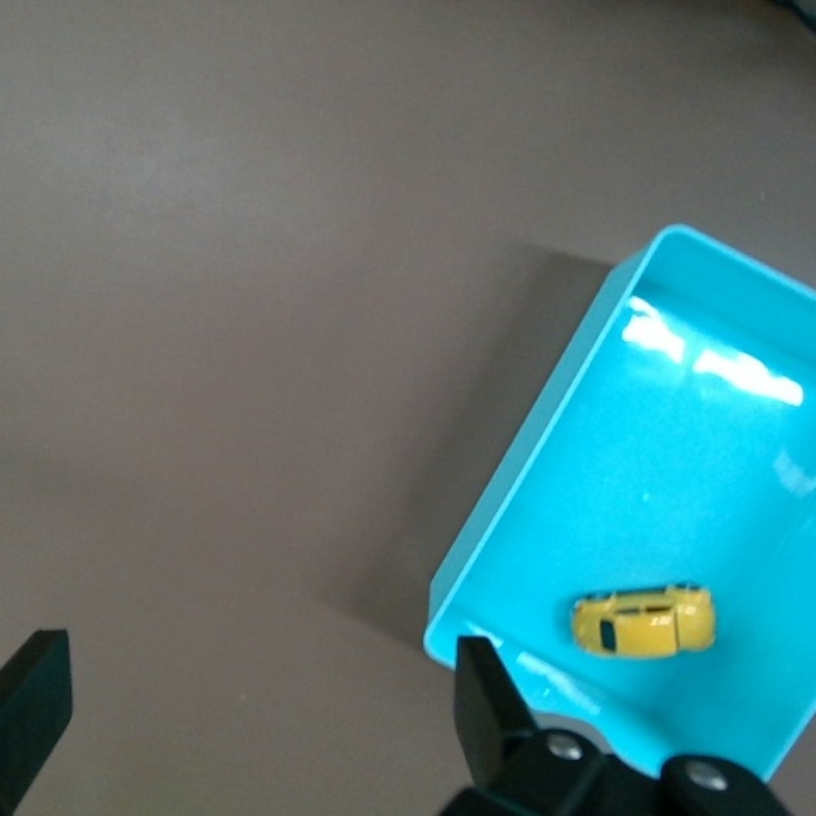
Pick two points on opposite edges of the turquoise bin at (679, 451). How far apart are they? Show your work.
Real span ≈ 32.2 cm
Edge pixels: (587, 721), (815, 293)
Span in pixels = √((815 - 587)² + (721 - 293)²) = 485 px
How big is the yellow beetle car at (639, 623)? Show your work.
Real span ≈ 10.3 cm
Edge pixels: (573, 632), (714, 615)
Span in pixels = √((714 - 573)² + (632 - 615)²) = 142 px
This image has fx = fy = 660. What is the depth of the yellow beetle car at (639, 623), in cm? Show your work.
Depth = focal length × real span / span in pixels = 660 × 10.3 / 142 = 47.9 cm
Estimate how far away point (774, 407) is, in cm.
49.7
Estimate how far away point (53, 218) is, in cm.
54.4
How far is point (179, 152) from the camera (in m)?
0.529
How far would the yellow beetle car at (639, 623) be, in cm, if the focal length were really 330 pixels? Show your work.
Depth = focal length × real span / span in pixels = 330 × 10.3 / 142 = 23.9 cm
